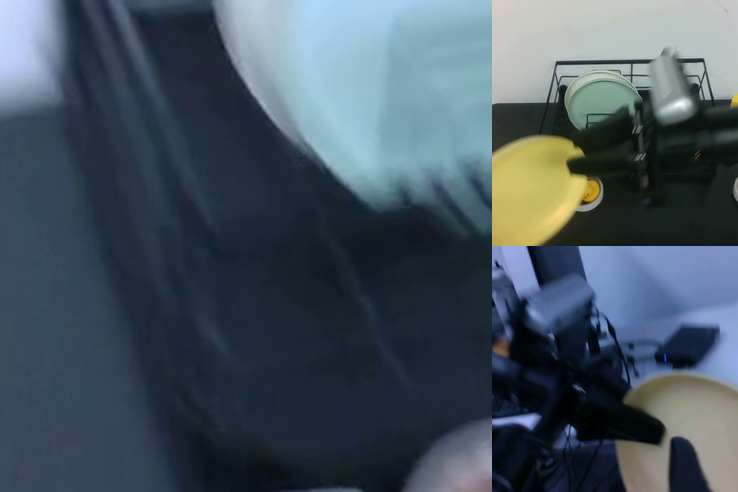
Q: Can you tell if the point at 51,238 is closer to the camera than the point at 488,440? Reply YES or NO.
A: NO.
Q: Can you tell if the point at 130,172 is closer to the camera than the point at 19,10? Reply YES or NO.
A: YES.
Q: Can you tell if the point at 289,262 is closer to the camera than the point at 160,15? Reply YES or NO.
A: YES.
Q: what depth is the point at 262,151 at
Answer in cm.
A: Approx. 62.4 centimetres.
